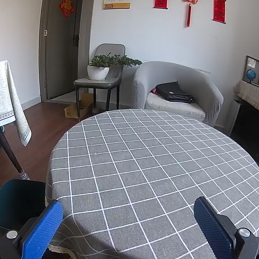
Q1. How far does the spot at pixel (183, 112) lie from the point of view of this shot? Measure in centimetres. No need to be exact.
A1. 119 cm

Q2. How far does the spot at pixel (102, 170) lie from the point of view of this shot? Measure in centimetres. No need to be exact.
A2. 27 cm

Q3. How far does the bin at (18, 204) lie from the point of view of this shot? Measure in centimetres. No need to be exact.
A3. 52 cm

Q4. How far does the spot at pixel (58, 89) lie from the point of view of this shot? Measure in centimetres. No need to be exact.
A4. 256 cm

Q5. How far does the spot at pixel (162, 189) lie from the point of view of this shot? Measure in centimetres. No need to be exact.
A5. 24 cm

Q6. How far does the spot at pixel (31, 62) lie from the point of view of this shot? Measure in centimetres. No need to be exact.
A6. 193 cm

